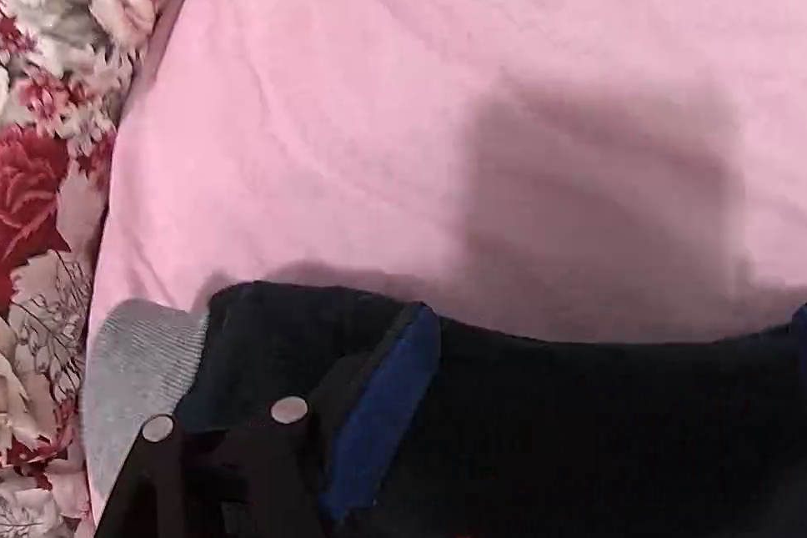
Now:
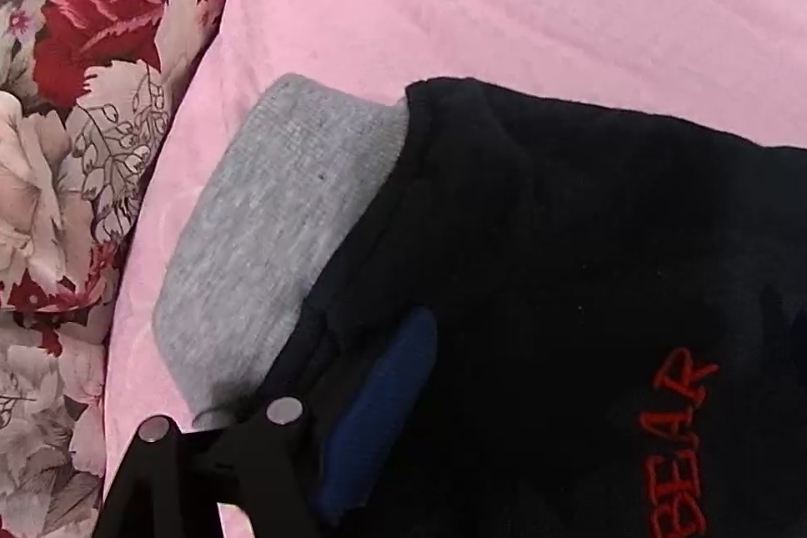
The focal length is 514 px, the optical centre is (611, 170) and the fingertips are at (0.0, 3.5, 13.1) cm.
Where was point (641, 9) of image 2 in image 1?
[453, 140]
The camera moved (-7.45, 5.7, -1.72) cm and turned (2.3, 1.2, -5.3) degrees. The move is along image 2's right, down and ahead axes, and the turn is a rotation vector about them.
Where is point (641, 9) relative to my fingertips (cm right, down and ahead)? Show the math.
In image 1: (453, 140)
Lens distortion: small
With the camera's turn undone = (453, 140) rotated by (-2.3, -1.2, 5.3) degrees = (444, 145)
Disparity in x = 444 - 641 = -197 px
Pixels from centre = 444 - 611 = -167 px
Depth = (focal length × move right - pixels from centre × move ahead) / disparity = (514 × (-7.45) - (-167) × (-1.72)) / (-197) = (-3829.3 - 287.24) / (-197) = -4116.54 / (-197) = 20.9 cm
Right of the camera ≈ 1.3 cm
Down from the camera ≈ -6.8 cm
Offset = (right, down, depth) - fingertips = (1.3, -6.8, 20.9) - (0.0, 3.5, 13.1) = (1.3, -10.3, 7.8) cm
Would closing now pinch that exact spot? no
